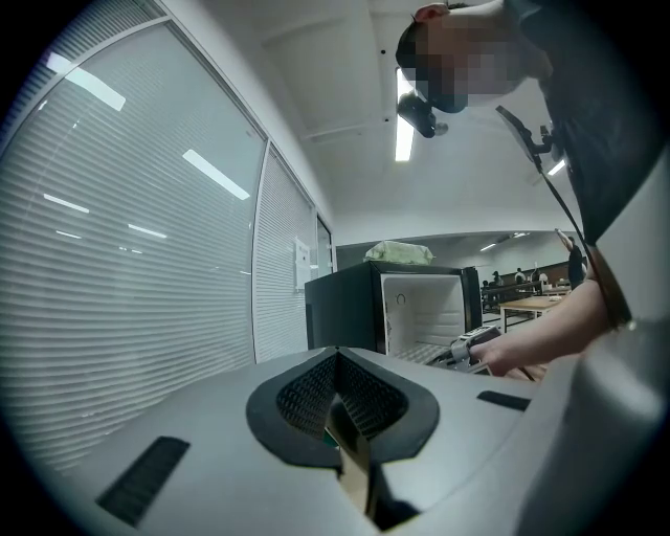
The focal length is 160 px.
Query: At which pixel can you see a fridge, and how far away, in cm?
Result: <393, 309>, 55 cm
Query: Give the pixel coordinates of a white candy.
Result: Not in view
